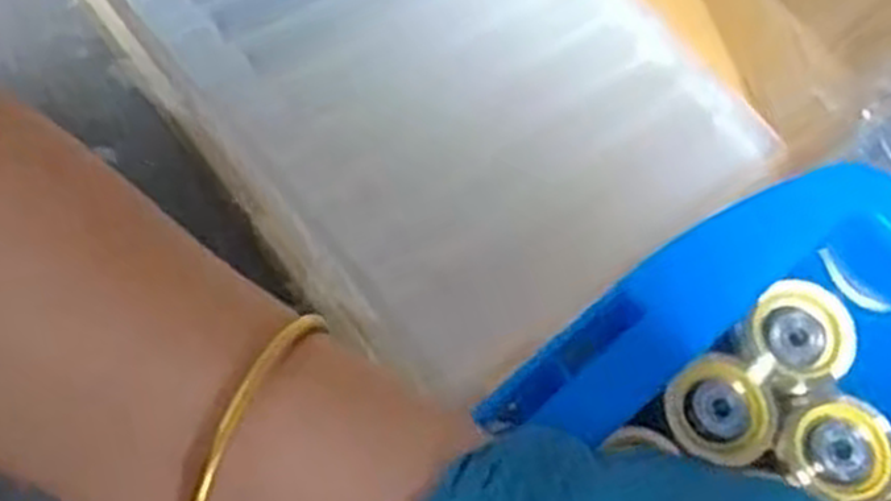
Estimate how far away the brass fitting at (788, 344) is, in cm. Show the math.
Edges: (734, 336), (857, 336)
Real span: about 3.5 cm
Span in the image = 857 - 734 = 123 px
Focal length: about 1020 px
Distance from the camera = focal length * real span / span in the image = 1020 * 3.5 / 123 = 29.0 cm
